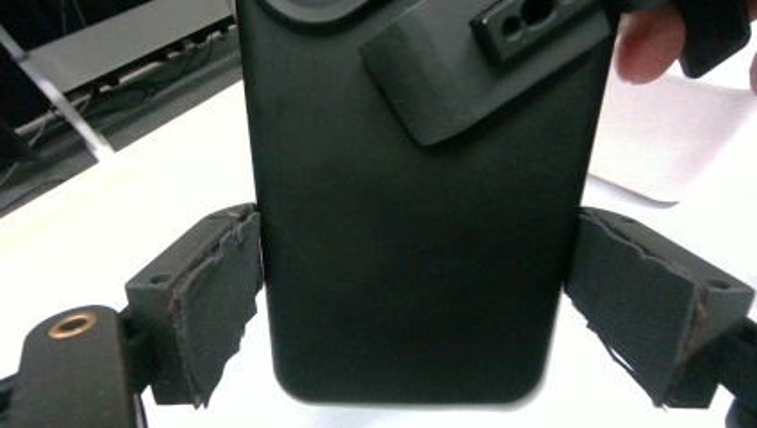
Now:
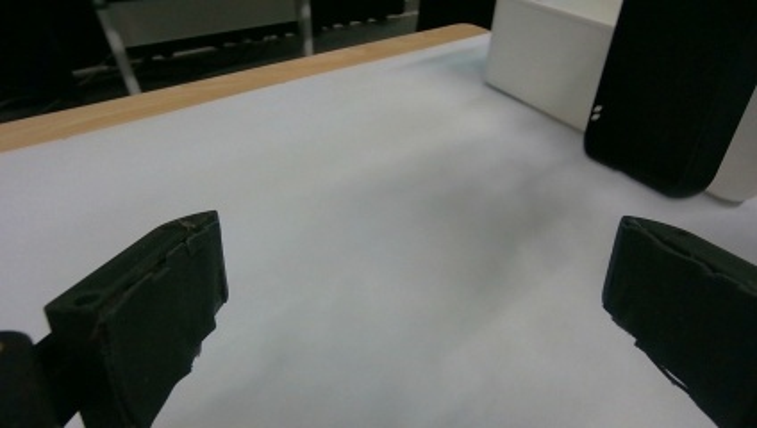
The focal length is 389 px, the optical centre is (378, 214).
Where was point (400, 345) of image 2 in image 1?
out of view
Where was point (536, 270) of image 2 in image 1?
hidden
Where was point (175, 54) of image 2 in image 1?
[121, 80]
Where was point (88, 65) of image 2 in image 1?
[35, 117]
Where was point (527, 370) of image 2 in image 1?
out of view
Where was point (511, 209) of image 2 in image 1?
hidden
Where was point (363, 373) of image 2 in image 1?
out of view
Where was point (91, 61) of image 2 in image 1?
[35, 113]
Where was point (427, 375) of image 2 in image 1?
out of view
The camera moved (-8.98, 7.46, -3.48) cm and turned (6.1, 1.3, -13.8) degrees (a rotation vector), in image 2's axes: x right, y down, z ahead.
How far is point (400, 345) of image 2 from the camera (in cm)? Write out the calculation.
Same point in image 1: out of view, so can't triangulate
Depth ≈ 19.8 cm
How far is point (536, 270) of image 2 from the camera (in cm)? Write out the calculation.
Same point in image 1: hidden, so can't triangulate
Depth ≈ 24.0 cm
